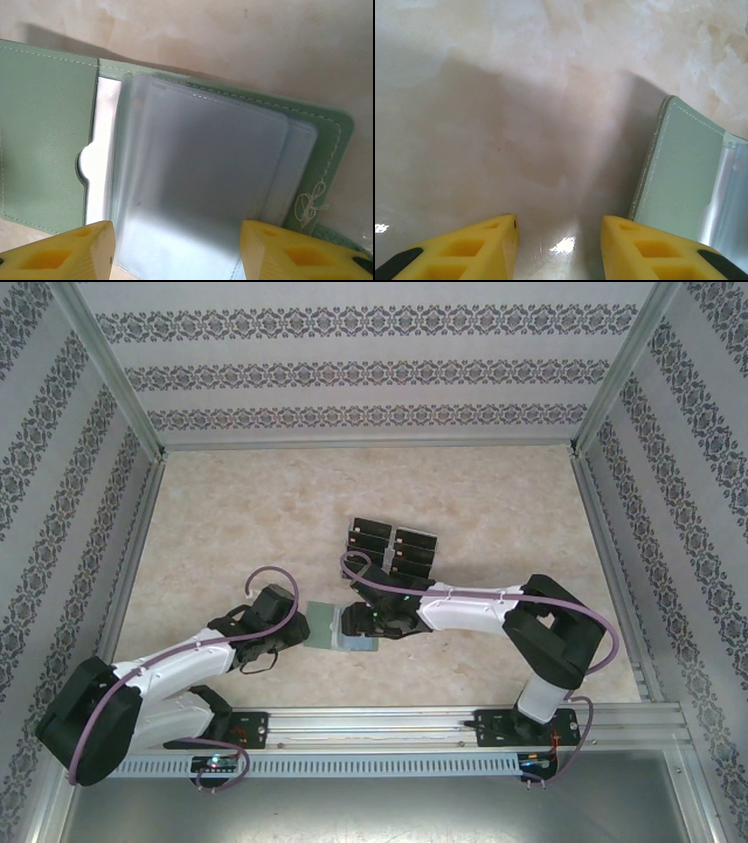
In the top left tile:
> Say how far the tool tip is from the holder located at (40, 126). A rough figure will do.
around 9 cm
